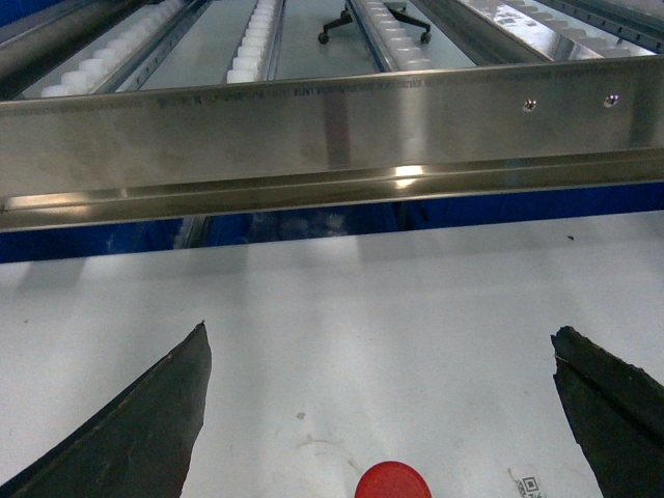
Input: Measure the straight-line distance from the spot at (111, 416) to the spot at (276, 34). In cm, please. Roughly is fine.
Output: Looks like 56 cm.
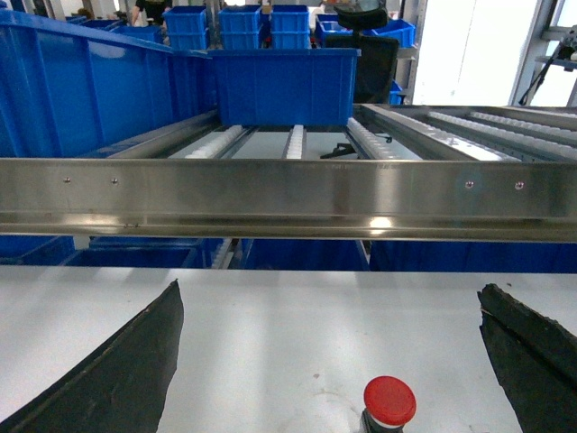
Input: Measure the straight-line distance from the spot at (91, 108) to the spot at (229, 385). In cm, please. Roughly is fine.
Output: Looks like 41 cm.
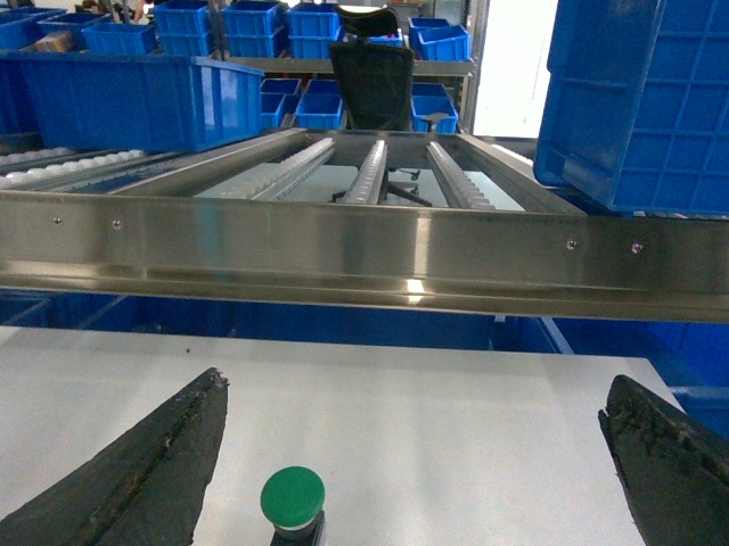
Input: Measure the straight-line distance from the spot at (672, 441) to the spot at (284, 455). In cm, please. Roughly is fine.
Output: Looks like 35 cm.
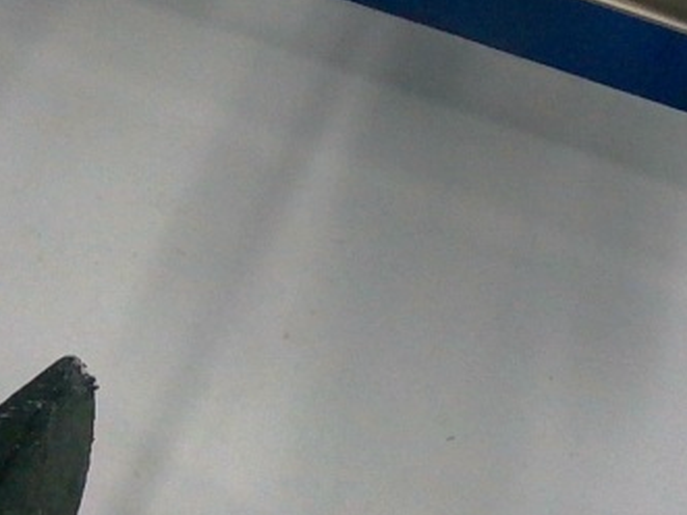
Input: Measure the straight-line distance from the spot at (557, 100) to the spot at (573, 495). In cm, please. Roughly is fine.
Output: Looks like 16 cm.
